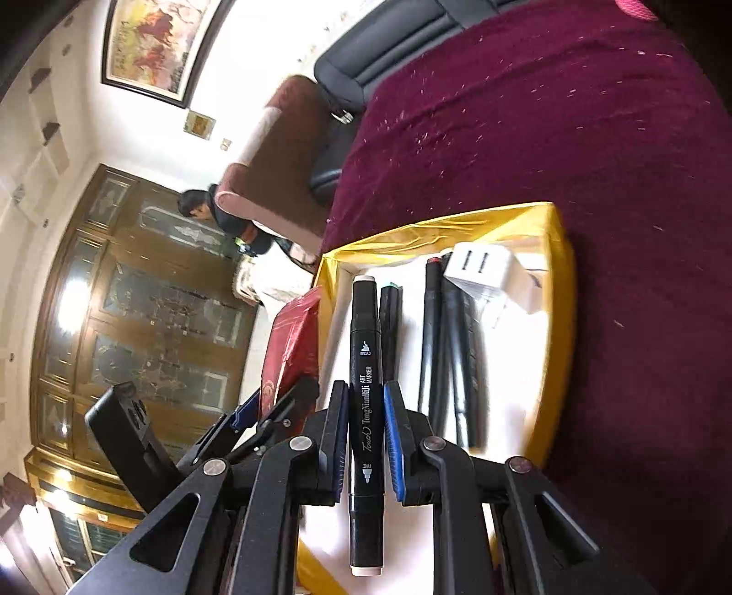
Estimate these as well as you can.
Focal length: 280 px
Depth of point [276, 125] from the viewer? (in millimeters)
1136mm
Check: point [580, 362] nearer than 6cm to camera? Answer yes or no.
no
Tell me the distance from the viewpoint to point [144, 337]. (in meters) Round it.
2.30m
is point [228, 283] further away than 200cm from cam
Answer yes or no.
yes
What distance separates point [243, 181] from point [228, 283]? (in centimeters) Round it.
212cm
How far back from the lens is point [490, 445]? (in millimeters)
145mm
